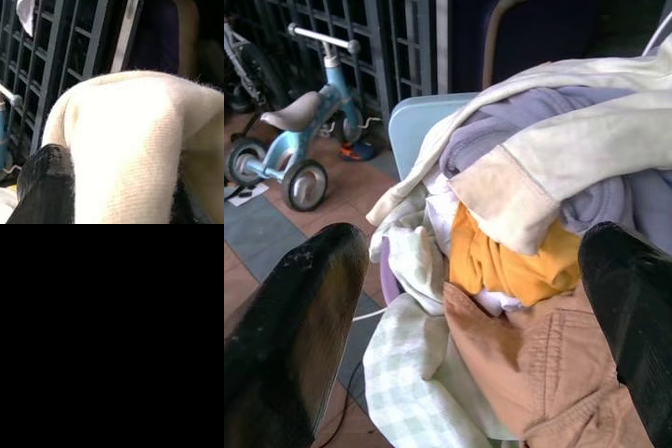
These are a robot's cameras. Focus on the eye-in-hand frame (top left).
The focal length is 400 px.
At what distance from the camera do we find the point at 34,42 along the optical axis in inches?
57.24

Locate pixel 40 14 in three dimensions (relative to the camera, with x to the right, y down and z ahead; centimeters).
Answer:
(-25.3, -34.2, 141.2)

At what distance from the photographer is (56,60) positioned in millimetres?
1331

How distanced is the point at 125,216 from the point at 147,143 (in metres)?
0.012

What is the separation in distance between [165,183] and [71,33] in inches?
49.63

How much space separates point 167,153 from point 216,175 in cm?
3.5

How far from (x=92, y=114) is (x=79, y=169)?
1.2cm

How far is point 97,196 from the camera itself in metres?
0.060

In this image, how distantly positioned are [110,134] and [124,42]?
4.089ft

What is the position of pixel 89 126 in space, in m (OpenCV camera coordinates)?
(-0.004, 0.003, 0.072)

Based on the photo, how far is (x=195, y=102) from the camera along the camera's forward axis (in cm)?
7.7

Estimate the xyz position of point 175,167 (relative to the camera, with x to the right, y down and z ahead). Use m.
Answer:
(0.010, 0.009, 0.065)

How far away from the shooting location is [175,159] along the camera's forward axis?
0.065 metres

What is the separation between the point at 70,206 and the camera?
0.207 ft

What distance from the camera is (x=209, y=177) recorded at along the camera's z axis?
95mm

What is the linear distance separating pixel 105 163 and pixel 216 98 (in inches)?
1.26

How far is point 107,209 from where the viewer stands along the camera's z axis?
0.191 ft

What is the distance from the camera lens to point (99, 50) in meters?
1.176
